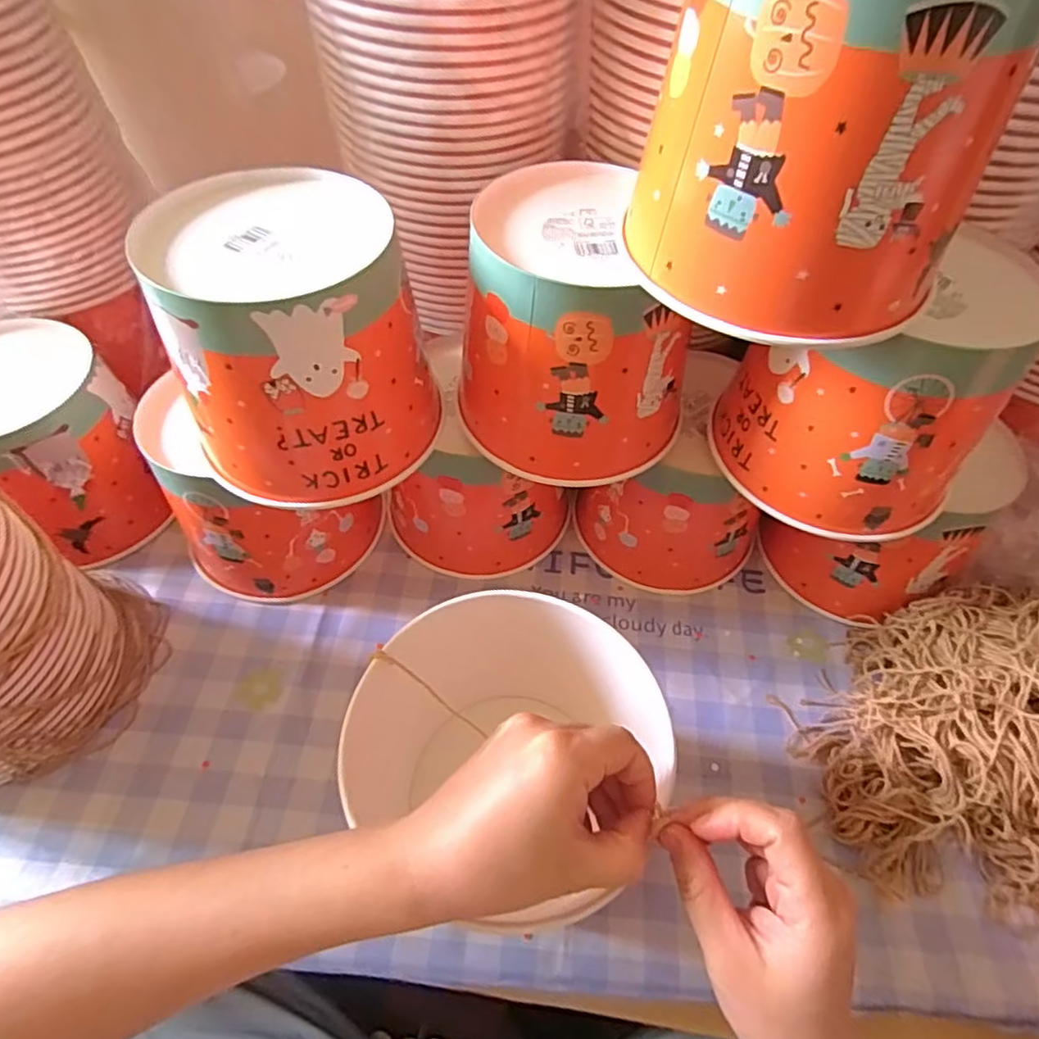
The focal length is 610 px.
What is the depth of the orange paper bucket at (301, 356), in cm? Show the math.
Edge pixels: (242, 172), (329, 506)
Actual span ≈ 20.6 cm
Apparent span = √((329 - 242)² + (506 - 172)²) = 345 px
Depth = focal length × actual span / apparent span = 610 × 20.6 / 345 = 36.4 cm
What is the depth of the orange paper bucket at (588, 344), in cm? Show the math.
Edge pixels: (573, 161), (573, 488)
Actual span ≈ 20.6 cm
Apparent span = 488 - 161 = 327 px
Depth = focal length × actual span / apparent span = 610 × 20.6 / 327 = 38.4 cm
